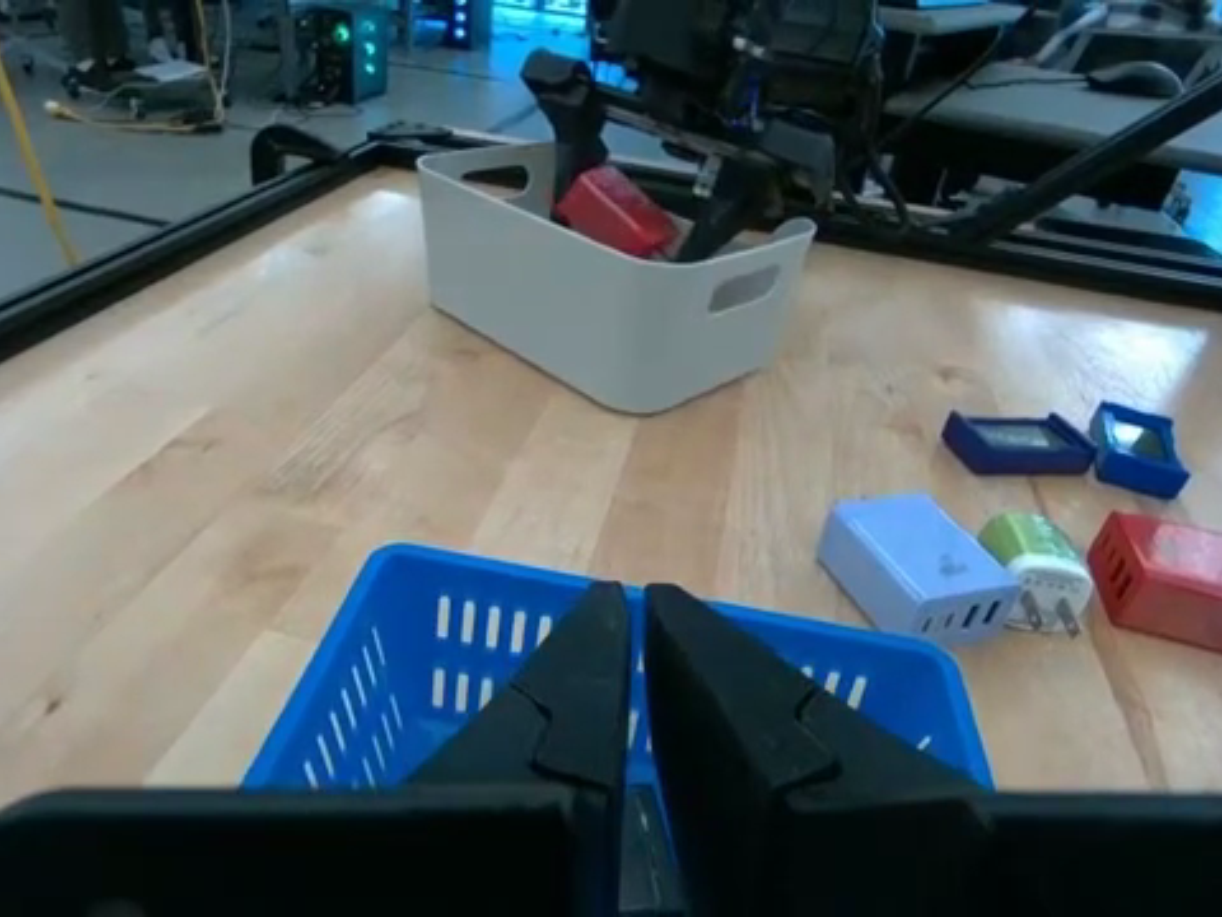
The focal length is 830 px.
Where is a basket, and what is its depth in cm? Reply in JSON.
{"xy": [642, 329], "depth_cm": 38.3}
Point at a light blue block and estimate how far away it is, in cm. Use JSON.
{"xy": [915, 571], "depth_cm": 29.4}
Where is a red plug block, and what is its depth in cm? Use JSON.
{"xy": [1197, 587], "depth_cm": 30.3}
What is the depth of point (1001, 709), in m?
0.283
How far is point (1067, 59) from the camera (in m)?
1.288
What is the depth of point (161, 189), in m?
3.322
